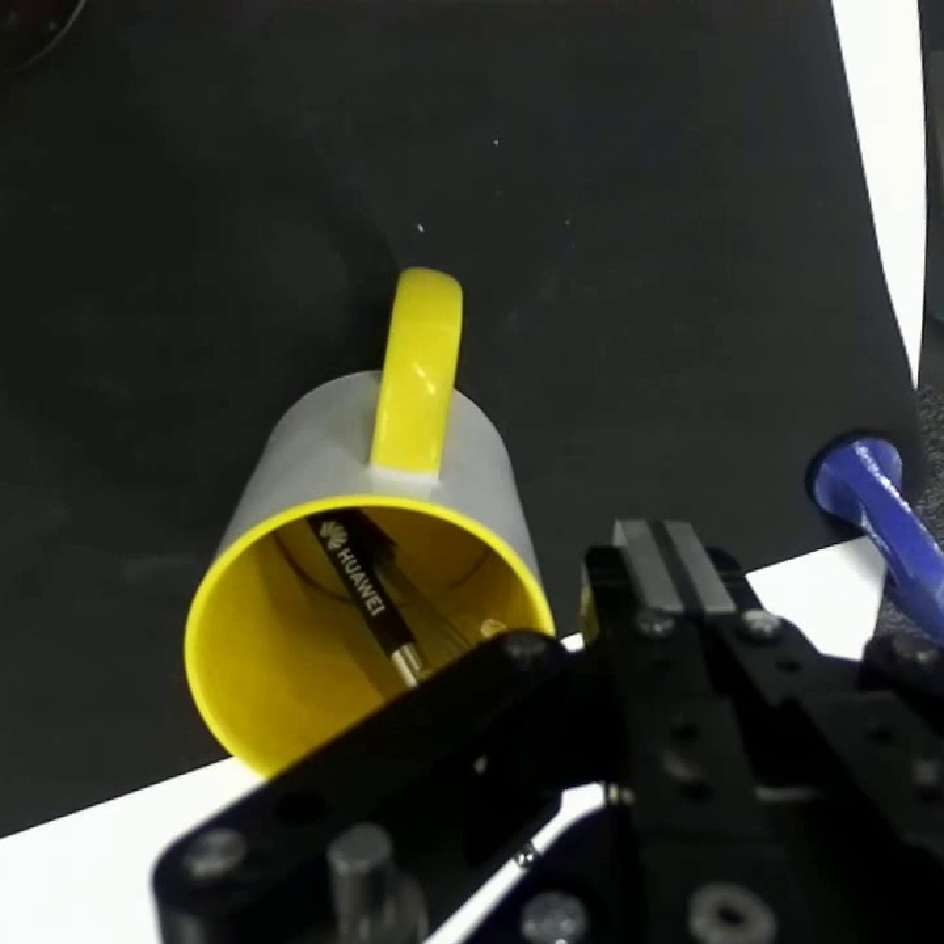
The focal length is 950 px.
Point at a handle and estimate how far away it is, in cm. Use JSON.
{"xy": [424, 332], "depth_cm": 20.4}
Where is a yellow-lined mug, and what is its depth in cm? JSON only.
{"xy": [383, 447], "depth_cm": 20.1}
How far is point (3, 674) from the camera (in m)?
0.33
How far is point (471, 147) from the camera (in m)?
0.27
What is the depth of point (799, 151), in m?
0.27
